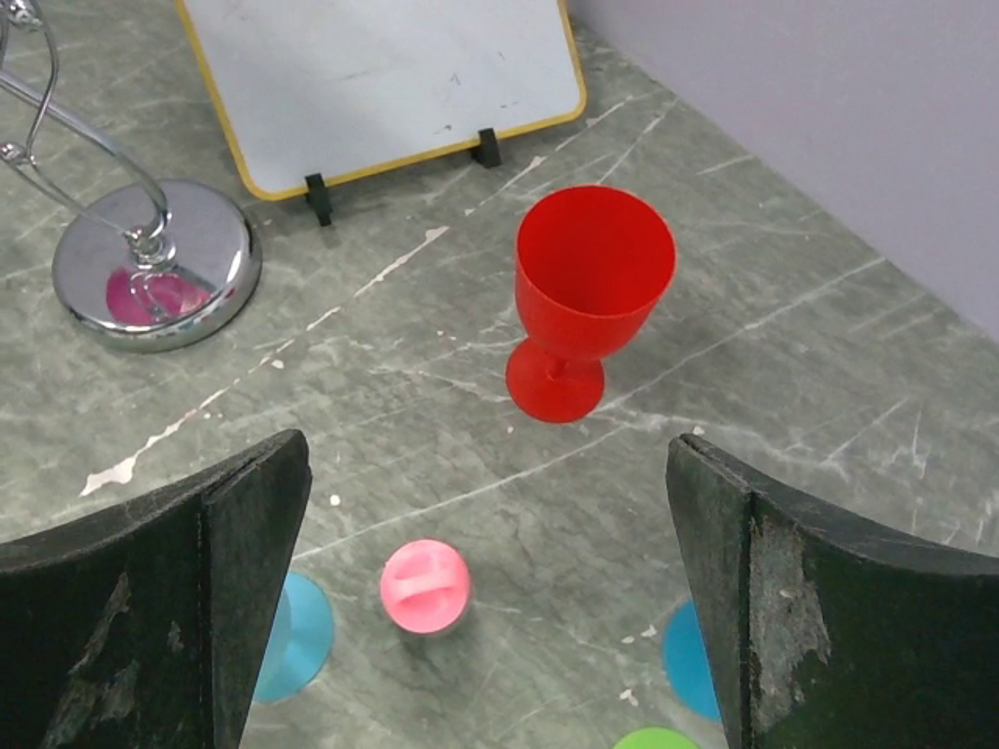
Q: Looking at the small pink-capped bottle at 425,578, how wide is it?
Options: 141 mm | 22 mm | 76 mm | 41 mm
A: 41 mm
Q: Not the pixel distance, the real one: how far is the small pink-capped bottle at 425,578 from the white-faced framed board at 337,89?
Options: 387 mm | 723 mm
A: 387 mm
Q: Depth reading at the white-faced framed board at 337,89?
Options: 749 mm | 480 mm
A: 480 mm
